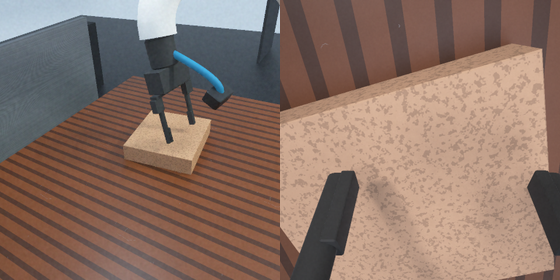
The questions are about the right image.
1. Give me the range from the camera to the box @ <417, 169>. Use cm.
roughly 13.2 cm
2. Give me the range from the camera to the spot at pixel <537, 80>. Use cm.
roughly 11.2 cm
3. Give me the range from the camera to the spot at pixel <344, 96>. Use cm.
roughly 14.0 cm
